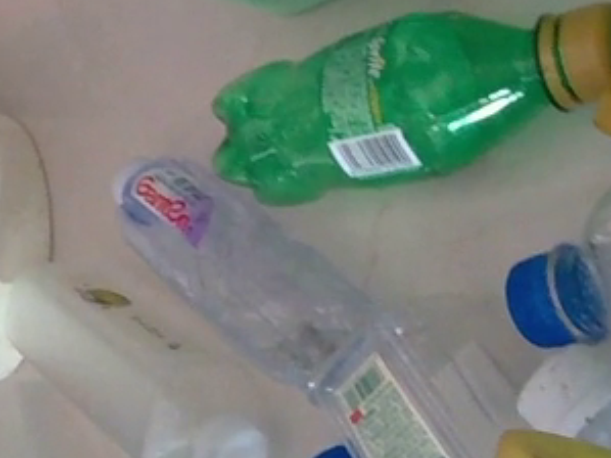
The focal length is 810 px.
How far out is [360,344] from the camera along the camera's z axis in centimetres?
28.3

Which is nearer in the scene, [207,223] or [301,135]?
[301,135]

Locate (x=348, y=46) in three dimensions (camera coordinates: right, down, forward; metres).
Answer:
(0.015, -0.067, 0.294)

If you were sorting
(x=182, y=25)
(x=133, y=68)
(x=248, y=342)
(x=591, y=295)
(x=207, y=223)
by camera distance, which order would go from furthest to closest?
(x=133, y=68) → (x=182, y=25) → (x=207, y=223) → (x=248, y=342) → (x=591, y=295)

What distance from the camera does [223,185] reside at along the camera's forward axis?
0.390m

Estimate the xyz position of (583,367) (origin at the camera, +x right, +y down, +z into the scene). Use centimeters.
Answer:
(7.9, 3.9, 24.8)

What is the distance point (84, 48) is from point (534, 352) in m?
0.375

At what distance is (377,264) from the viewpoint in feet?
1.163

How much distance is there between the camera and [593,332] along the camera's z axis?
0.831ft

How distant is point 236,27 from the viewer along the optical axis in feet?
1.400

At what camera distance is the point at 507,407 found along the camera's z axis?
0.263 meters

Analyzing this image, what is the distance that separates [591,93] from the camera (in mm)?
257

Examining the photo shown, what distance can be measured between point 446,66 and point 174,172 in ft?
0.549

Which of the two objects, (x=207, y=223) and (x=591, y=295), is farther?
(x=207, y=223)

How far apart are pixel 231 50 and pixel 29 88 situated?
24.9 centimetres

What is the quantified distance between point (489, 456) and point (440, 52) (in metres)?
0.128

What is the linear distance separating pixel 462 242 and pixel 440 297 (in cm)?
2.4

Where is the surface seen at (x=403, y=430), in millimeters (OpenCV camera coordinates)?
(30, 64, 269)

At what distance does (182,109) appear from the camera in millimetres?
458

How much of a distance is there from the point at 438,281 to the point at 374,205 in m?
0.045

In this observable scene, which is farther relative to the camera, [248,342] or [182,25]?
[182,25]

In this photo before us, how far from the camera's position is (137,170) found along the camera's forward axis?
403 millimetres

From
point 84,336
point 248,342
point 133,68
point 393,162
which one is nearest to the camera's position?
point 393,162
